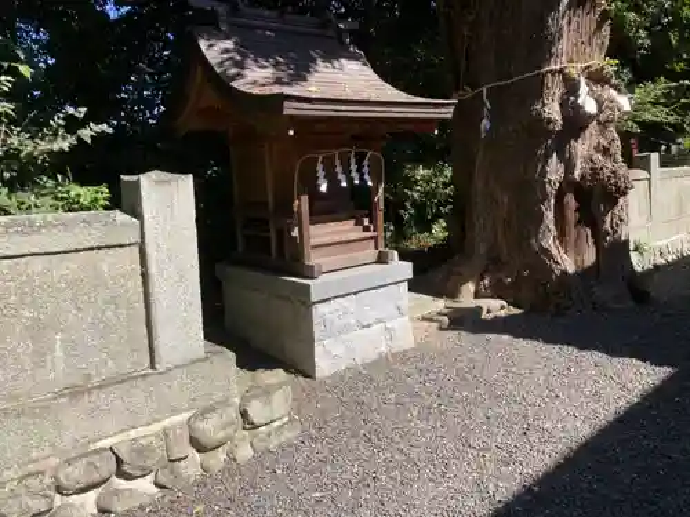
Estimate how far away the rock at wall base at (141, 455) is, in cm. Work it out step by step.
Opposite edges: (116, 462), (164, 450)
True size ≈ 27.5 cm
Size in pixels = √((164 - 116)² + (462 - 450)²) = 49 px
Focal length ≈ 610 px
Depth = focal length × true size / size in pixels = 610 × 27.5 / 49 = 342.3 cm
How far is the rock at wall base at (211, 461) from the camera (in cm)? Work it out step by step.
Opposite edges: (200, 465), (226, 456)
True size ≈ 16.8 cm
Size in pixels = √((226 - 200)² + (465 - 456)²) = 28 px
Depth = focal length × true size / size in pixels = 610 × 16.8 / 28 = 366.0 cm
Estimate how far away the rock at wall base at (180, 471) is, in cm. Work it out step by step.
Opposite edges: (153, 481), (200, 466)
True size ≈ 28.6 cm
Size in pixels = √((200 - 153)² + (481 - 466)²) = 49 px
Depth = focal length × true size / size in pixels = 610 × 28.6 / 49 = 356.0 cm
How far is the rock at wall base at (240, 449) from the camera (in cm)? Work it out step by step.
Opposite edges: (235, 434), (245, 462)
True size ≈ 18.1 cm
Size in pixels = √((245 - 235)² + (462 - 434)²) = 30 px
Depth = focal length × true size / size in pixels = 610 × 18.1 / 30 = 368.0 cm
